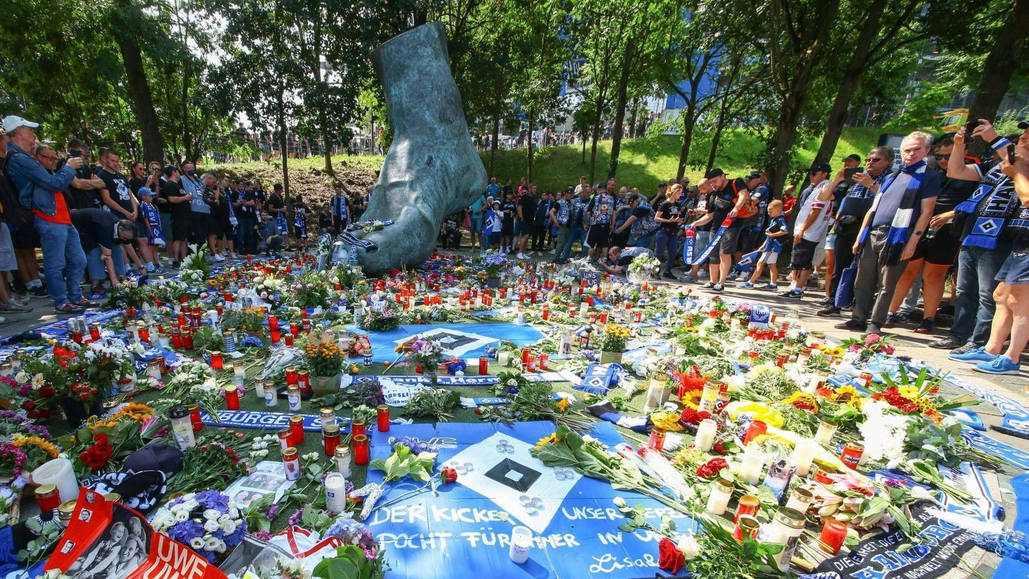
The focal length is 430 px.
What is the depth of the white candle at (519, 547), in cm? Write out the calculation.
Edge pixels: (523, 526), (517, 564)
Physical size: about 21.4 cm
Size in pixels = sqrt((523 - 517)^2 + (564 - 526)^2) = 38 px
Distance = focal length * physical size / size in pixels = 430 * 21.4 / 38 = 242.2 cm
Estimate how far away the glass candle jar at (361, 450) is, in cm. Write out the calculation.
Edge pixels: (359, 434), (362, 466)
Physical size: about 23.7 cm
Size in pixels = sqrt((362 - 359)^2 + (466 - 434)^2) = 32 px
Distance = focal length * physical size / size in pixels = 430 * 23.7 / 32 = 318.5 cm
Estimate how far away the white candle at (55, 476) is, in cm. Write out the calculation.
Edge pixels: (31, 481), (73, 468)
Physical size: about 26.5 cm
Size in pixels = sqrt((73 - 31)^2 + (481 - 468)^2) = 44 px
Distance = focal length * physical size / size in pixels = 430 * 26.5 / 44 = 259.0 cm
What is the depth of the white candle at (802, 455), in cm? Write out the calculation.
Edge pixels: (810, 439), (795, 474)
Physical size: about 27.5 cm
Size in pixels = sqrt((810 - 795)^2 + (474 - 439)^2) = 38 px
Distance = focal length * physical size / size in pixels = 430 * 27.5 / 38 = 311.2 cm
